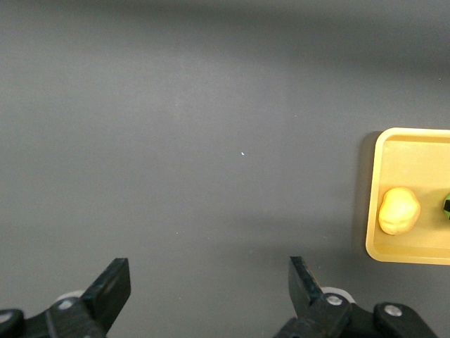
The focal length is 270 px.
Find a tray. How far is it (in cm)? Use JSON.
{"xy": [411, 160], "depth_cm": 54.2}
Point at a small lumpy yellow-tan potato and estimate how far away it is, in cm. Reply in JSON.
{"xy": [401, 207], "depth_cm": 50.3}
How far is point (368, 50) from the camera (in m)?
0.526
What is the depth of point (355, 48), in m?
0.527
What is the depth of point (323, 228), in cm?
56.3
